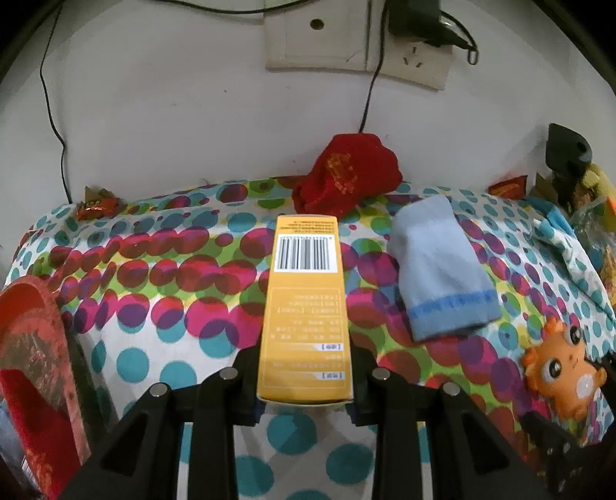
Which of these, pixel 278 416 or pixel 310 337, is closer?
pixel 310 337

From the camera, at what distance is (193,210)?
20.1cm

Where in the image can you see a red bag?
(46, 429)

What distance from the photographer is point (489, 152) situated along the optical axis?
204mm

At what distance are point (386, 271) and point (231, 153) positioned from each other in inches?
6.98

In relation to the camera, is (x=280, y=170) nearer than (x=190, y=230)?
No

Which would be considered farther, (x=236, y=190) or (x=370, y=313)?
(x=236, y=190)

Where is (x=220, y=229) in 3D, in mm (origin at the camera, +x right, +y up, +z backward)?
(-69, 30, -185)

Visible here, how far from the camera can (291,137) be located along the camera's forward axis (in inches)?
7.82

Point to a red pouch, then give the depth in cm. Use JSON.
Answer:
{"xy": [347, 173], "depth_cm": 16.2}

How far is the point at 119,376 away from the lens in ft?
0.34

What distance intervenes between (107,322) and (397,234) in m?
0.21

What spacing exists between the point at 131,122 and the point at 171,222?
4.66 inches

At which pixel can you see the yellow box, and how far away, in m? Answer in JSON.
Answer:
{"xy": [306, 315], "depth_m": 0.081}

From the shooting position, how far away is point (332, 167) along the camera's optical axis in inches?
6.17

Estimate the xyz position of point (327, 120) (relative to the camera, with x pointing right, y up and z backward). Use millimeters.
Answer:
(21, 133, -187)

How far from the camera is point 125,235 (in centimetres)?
18.0

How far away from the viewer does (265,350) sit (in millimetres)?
73

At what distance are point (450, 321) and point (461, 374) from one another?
38 mm

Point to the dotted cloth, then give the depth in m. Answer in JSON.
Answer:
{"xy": [162, 269], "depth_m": 0.157}

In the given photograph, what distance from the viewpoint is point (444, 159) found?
218mm

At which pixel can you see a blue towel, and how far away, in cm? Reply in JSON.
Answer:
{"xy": [439, 265], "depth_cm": 12.3}
